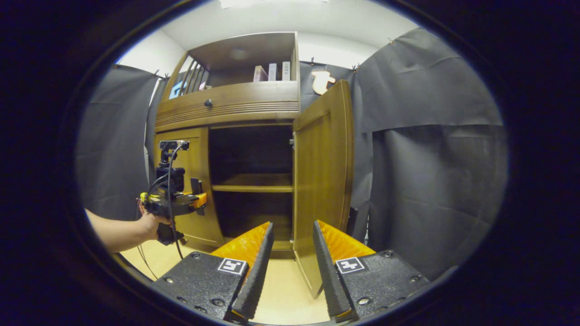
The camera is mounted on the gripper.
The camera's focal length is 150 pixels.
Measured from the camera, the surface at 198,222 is 433 millimetres away.
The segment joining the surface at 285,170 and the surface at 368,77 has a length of 1115 millimetres.
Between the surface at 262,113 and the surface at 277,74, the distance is 515 millimetres.
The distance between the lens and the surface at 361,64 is 903 millimetres.
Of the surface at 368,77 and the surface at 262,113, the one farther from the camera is the surface at 368,77.
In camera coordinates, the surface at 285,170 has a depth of 797 millimetres.
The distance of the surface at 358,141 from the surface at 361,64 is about 864 millimetres.
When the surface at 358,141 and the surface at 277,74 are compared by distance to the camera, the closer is the surface at 277,74.
